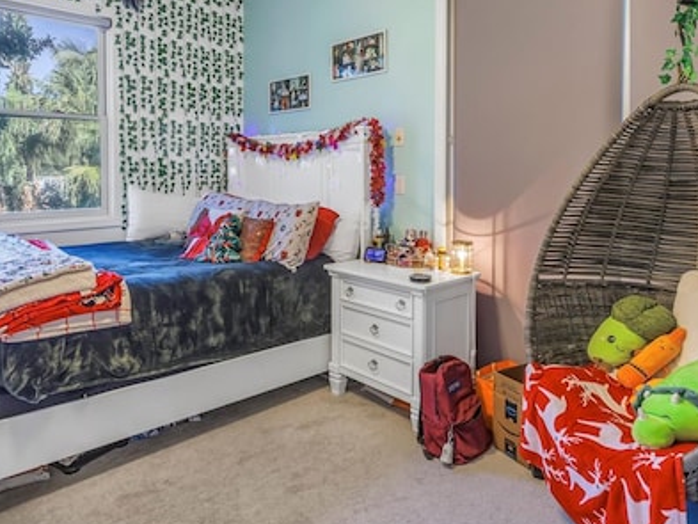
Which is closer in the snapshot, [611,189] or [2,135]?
[611,189]

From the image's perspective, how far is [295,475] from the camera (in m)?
2.14

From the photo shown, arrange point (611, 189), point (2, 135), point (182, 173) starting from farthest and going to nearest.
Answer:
point (182, 173)
point (2, 135)
point (611, 189)

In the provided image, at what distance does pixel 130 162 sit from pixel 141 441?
2.06 m

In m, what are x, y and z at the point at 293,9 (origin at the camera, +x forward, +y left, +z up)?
(3.64, 0.40, 1.84)

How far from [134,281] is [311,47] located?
2.17 m

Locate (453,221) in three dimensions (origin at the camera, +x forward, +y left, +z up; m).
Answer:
(2.90, -0.58, 0.24)

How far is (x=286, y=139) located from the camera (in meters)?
3.64

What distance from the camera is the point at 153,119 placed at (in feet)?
12.2

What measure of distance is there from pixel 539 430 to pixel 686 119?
1.13 metres

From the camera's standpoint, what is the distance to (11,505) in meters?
1.95

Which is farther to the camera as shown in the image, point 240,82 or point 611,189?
point 240,82

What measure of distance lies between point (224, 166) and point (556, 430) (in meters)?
3.37

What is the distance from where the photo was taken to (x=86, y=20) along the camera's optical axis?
3.37 metres

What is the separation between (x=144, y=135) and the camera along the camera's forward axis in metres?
3.70

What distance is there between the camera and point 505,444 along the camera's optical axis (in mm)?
2300

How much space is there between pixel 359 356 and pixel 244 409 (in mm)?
641

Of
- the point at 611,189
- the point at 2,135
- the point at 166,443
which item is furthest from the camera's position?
the point at 2,135

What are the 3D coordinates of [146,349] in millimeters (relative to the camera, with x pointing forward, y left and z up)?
(2165, 831, -349)

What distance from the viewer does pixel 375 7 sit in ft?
10.1

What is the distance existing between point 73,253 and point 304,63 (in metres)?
1.96

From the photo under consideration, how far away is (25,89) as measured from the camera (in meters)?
3.29
